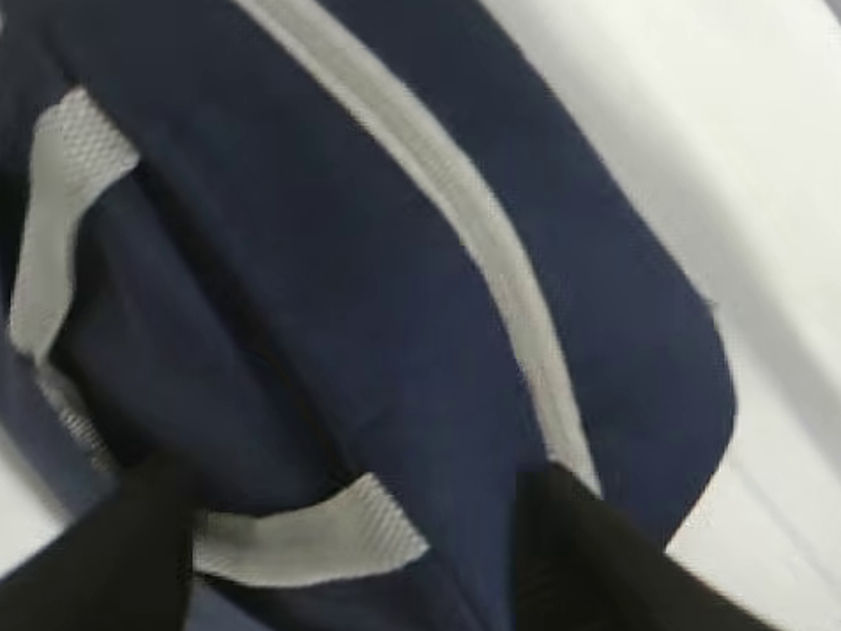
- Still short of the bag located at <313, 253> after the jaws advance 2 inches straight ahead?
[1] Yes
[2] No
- [1] Yes
